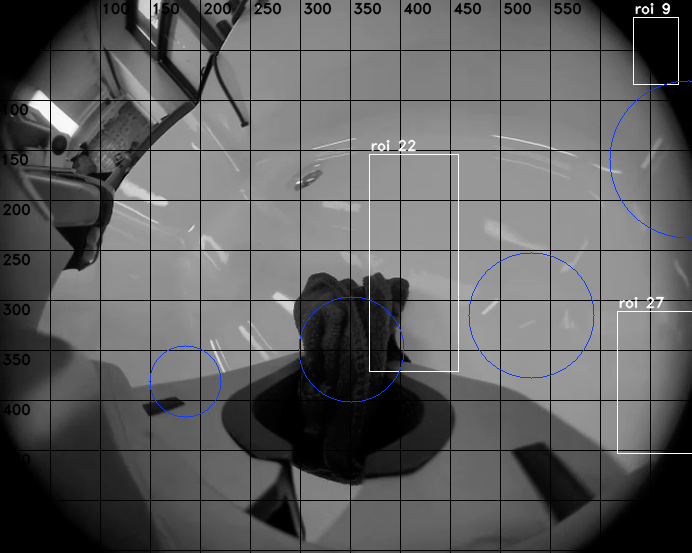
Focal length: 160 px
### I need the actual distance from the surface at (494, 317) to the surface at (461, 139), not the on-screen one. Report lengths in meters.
0.230

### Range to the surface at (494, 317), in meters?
0.097

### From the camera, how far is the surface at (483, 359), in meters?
0.092

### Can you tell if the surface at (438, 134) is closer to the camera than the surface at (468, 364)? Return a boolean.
false

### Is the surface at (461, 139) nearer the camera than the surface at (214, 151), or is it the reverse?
surface at (461, 139)

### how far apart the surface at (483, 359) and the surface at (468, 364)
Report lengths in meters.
0.011

